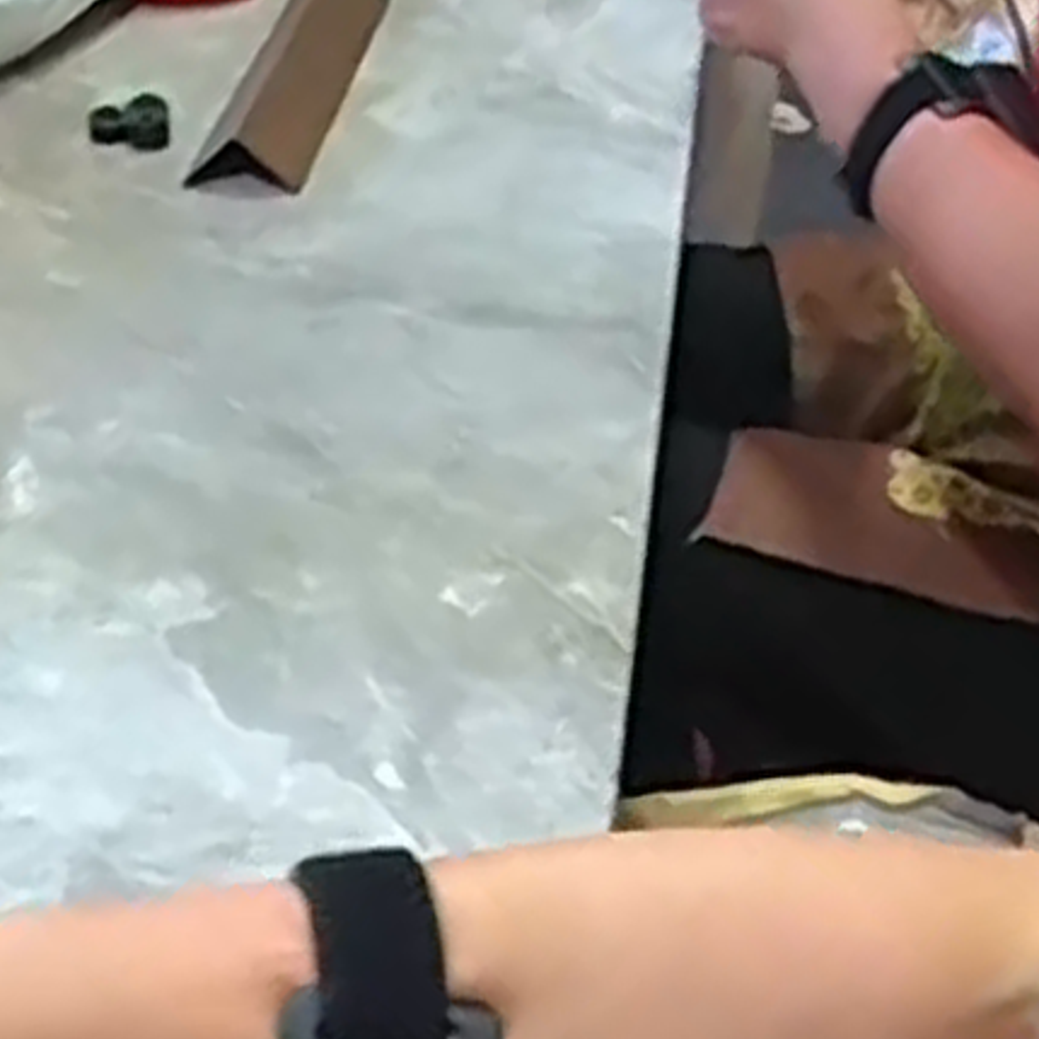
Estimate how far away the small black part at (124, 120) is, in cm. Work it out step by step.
Opposite edges: (87, 122), (170, 122)
Physical size ≈ 3.7 cm
Apparent size = 170 − 87 = 83 px
Focal length ≈ 1790 px
Depth = focal length × physical size ÷ apparent size = 1790 × 3.7 ÷ 83 = 79.8 cm
